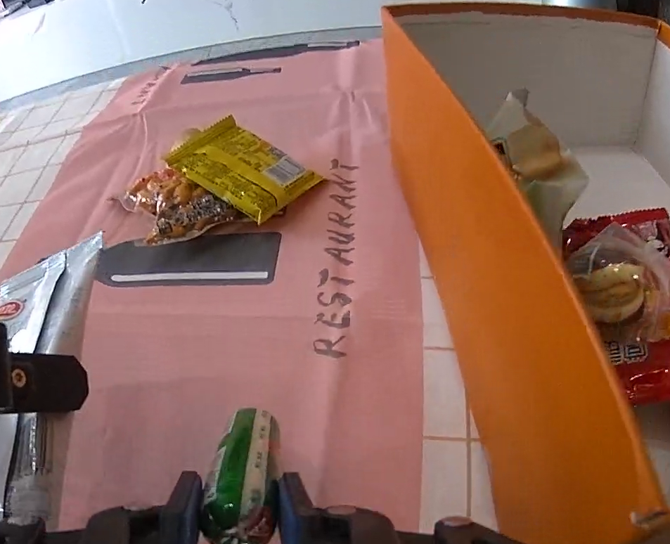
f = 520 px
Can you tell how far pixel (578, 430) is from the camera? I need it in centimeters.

12.7 cm.

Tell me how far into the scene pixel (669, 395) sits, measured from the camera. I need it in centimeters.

19.7 cm.

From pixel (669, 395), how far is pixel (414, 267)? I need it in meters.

0.157 m.

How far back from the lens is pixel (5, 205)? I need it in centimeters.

39.8 cm.

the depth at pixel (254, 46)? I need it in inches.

62.2 in.

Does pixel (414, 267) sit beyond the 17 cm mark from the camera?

Yes.

